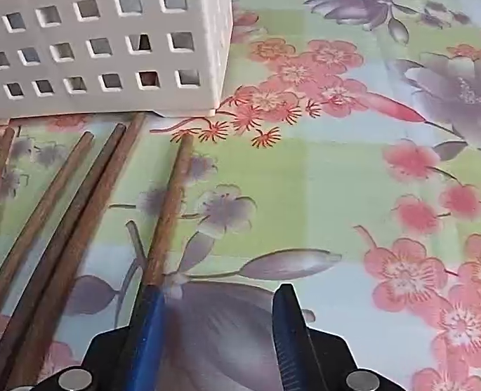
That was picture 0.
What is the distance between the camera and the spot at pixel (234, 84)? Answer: 20.4 centimeters.
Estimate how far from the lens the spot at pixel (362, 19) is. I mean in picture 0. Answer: 24.0 centimeters.
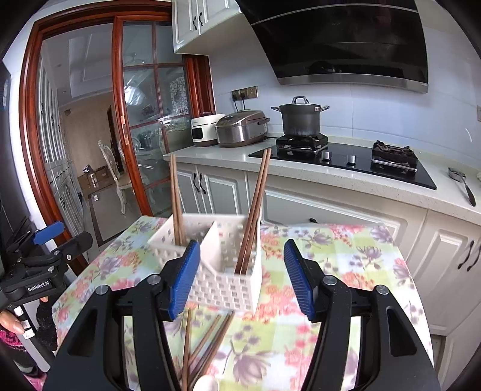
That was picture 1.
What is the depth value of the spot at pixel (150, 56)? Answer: 105.0 centimeters.
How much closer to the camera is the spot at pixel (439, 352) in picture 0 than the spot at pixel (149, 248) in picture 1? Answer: 33.2 centimeters.
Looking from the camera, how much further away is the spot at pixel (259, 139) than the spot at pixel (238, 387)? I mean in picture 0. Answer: 6.2 centimeters.
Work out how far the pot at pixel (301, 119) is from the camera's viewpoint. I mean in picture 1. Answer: 75.3 centimeters.
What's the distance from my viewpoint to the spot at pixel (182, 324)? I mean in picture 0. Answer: 13.1 centimeters.
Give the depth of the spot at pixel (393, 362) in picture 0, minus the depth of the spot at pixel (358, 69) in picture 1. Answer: -50.1 centimeters.
